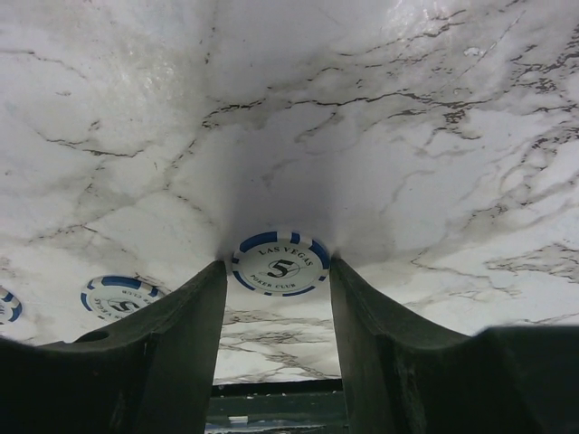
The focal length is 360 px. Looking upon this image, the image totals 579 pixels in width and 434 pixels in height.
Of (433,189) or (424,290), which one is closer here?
(433,189)

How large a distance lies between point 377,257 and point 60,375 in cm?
12.0

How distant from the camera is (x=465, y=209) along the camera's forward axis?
0.13 metres

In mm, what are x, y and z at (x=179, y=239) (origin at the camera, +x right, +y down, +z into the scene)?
(-44, 8, 139)

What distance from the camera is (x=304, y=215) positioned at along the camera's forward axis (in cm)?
12.9

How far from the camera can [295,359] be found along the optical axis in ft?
0.71

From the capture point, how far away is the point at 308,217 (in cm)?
13.0

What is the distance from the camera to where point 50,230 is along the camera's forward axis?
135 mm

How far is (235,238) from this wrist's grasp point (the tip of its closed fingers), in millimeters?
23

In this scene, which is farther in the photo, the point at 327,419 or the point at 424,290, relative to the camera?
the point at 327,419

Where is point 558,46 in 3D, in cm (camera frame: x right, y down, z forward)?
(6.7, -4.3, 8.8)

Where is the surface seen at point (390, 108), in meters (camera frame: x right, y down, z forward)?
(0.028, -0.031, 0.100)

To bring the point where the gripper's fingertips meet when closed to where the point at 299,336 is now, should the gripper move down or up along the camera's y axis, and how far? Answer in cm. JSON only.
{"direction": "down", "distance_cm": 4.5}

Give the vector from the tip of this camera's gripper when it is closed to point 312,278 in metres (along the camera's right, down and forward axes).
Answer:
(0.015, 0.006, 0.005)

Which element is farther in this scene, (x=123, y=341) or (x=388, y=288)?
(x=388, y=288)

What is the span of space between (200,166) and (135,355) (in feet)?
0.22

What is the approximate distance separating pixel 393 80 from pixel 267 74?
0.03 m

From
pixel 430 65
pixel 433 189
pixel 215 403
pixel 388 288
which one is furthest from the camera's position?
pixel 215 403

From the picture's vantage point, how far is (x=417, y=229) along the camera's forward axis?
0.13m

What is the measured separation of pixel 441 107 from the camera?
0.326 feet

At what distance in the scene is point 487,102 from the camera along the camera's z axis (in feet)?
0.32

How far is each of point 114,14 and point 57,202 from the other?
0.237 feet

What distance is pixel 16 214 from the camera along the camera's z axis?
0.13m

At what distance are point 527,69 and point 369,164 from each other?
48mm

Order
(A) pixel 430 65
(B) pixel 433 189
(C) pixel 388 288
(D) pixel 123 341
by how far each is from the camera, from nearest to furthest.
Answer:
(D) pixel 123 341, (A) pixel 430 65, (B) pixel 433 189, (C) pixel 388 288

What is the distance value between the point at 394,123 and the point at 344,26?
3.1 cm

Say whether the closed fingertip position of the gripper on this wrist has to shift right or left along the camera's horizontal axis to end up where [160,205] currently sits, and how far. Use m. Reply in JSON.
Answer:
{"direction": "left", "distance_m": 0.041}
